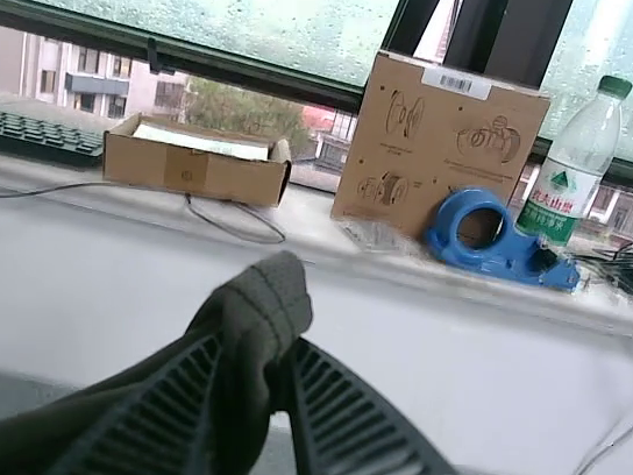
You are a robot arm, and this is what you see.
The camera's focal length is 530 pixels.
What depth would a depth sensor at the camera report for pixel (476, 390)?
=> 659 millimeters
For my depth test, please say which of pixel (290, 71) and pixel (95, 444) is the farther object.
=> pixel (290, 71)
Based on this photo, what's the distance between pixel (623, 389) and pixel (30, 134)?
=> 771 millimeters
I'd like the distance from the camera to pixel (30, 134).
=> 601 millimeters
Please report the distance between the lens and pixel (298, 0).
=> 828 millimeters
